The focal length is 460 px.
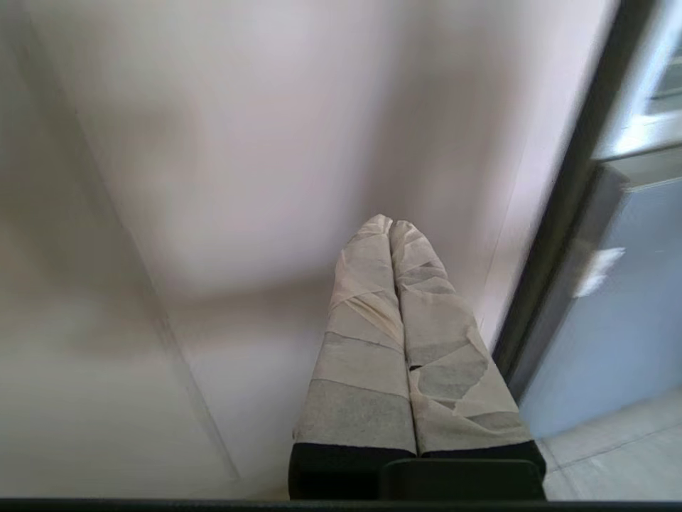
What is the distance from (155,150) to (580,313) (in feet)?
2.07

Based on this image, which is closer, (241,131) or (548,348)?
(241,131)

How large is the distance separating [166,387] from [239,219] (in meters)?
0.29

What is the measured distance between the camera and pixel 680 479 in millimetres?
1066

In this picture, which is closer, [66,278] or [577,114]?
[66,278]

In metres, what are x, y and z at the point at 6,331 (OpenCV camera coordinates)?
(-0.341, 0.077, 0.477)

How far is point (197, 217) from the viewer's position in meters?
0.46

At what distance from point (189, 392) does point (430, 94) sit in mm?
502

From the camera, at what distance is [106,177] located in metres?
0.40

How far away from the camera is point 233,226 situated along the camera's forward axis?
0.48m

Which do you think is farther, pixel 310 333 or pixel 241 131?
pixel 310 333

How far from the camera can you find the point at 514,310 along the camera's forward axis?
0.81 meters

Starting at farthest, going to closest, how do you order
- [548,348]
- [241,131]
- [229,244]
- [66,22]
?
[548,348]
[229,244]
[241,131]
[66,22]

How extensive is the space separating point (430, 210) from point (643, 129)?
0.923ft

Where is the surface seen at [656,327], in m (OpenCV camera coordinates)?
(0.587, 0.133, 0.852)

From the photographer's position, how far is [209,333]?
0.58 meters

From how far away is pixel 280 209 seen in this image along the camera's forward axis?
488 millimetres

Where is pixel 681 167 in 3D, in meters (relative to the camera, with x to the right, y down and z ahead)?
(0.415, -0.108, 0.561)

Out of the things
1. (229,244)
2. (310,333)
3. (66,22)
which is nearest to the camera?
(66,22)

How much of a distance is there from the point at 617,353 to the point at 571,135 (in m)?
0.52

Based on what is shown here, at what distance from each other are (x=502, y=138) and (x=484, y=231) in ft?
0.47

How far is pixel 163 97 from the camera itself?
14.63 inches

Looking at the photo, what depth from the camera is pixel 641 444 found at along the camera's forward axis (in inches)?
44.14
